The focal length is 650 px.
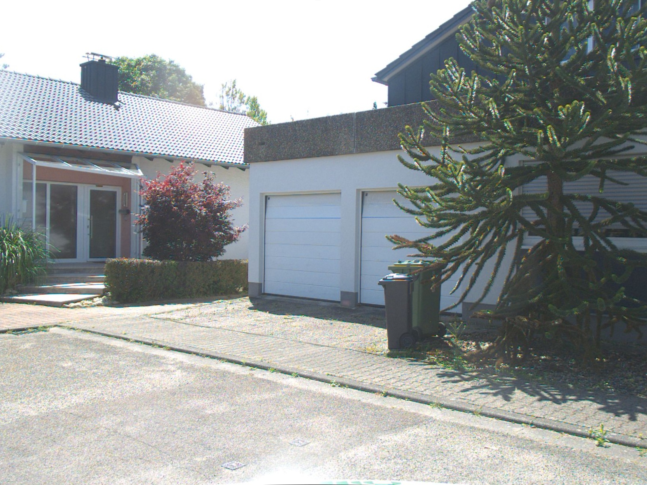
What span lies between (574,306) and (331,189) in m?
6.36

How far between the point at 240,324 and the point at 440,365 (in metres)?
4.07

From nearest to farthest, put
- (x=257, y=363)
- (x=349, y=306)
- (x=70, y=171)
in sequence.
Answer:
(x=257, y=363), (x=349, y=306), (x=70, y=171)

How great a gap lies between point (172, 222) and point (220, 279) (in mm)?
1837

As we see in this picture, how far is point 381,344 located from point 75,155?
12.1m

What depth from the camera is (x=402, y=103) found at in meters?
13.8

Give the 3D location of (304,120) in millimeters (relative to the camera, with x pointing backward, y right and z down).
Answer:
(-13316, -387, -2374)

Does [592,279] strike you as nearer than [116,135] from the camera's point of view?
Yes

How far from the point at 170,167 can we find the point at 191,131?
2956 millimetres

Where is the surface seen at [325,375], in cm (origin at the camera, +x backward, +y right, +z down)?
(-718, 2, 139)

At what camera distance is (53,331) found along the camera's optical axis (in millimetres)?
10656

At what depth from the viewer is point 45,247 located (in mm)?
15163

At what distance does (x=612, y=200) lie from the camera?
368 inches

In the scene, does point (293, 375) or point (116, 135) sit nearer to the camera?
point (293, 375)

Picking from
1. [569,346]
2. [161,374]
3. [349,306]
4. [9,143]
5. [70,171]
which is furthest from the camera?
[70,171]

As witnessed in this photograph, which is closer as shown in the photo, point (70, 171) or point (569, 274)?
point (569, 274)

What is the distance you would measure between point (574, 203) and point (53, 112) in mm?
15536

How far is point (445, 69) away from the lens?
819 centimetres

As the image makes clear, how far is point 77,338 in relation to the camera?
9975 mm

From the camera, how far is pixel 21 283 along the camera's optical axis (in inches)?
592

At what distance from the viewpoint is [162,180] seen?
778 inches

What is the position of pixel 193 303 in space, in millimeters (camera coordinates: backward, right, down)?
(-14973, -2987, 1335)

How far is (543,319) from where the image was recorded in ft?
25.1
